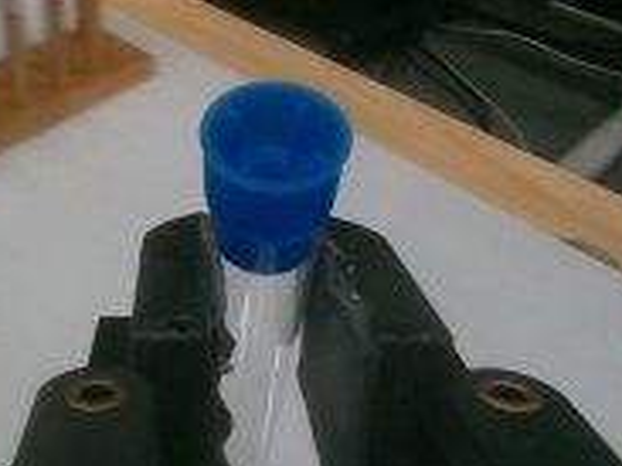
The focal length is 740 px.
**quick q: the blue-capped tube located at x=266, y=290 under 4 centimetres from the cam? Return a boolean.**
False

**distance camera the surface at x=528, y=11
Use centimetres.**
214.8 centimetres

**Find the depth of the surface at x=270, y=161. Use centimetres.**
7.6 centimetres

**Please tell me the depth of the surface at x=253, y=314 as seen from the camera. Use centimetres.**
8.9 centimetres

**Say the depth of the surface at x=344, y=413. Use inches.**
3.3 inches

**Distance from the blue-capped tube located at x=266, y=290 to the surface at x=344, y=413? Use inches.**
0.6 inches

